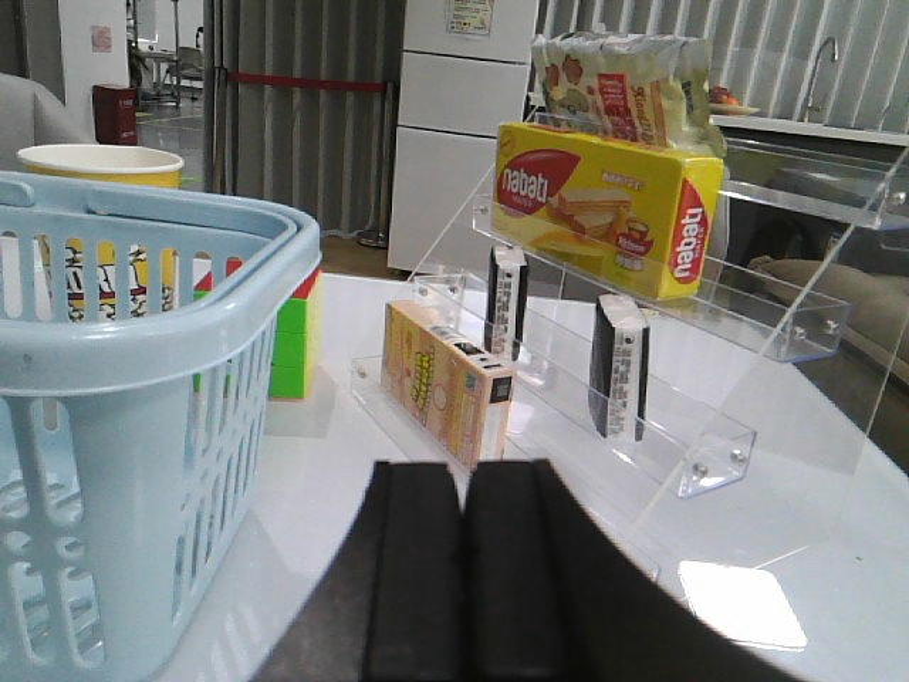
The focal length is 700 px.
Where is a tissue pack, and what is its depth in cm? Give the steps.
Pixel: (618, 367)
Opposite edges: (614, 437), (623, 296)
Size in the image = √((623 − 614)² + (437 − 296)²) = 141 px
Physical size ≈ 8.4 cm
Depth = focal length × physical size / size in the image = 700 × 8.4 / 141 = 41.7 cm
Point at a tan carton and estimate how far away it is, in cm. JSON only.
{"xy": [445, 381], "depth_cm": 50.1}
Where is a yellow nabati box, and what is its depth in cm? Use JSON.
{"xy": [612, 205], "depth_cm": 46.8}
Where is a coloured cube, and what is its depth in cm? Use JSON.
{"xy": [293, 333], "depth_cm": 55.8}
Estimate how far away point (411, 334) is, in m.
0.544
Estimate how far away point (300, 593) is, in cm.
37.8
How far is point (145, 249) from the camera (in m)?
0.414
